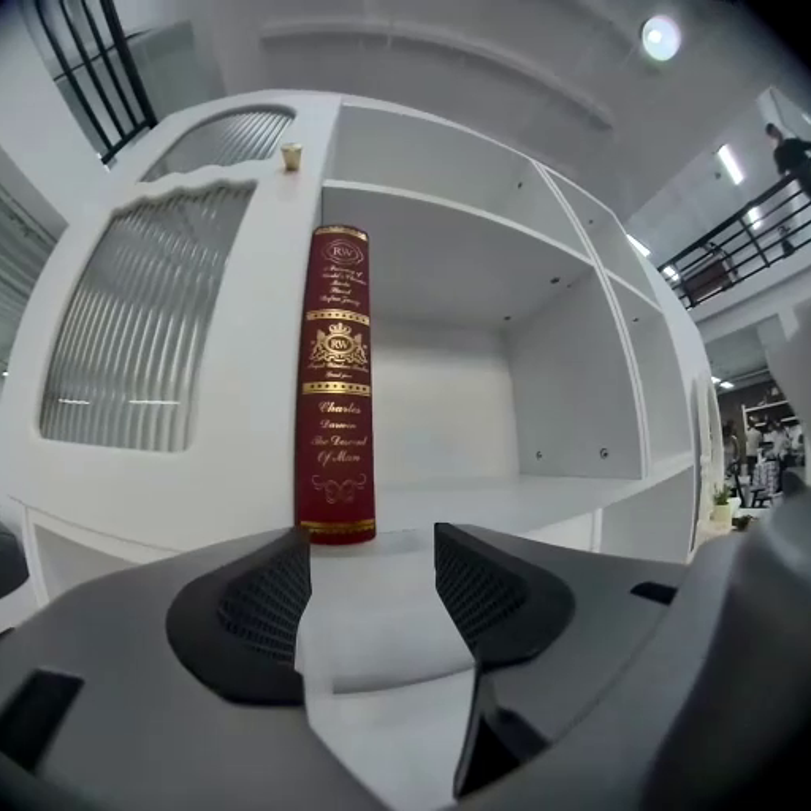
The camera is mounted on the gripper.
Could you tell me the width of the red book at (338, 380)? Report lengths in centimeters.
4.4 centimeters

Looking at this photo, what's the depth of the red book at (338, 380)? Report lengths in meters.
0.140 meters

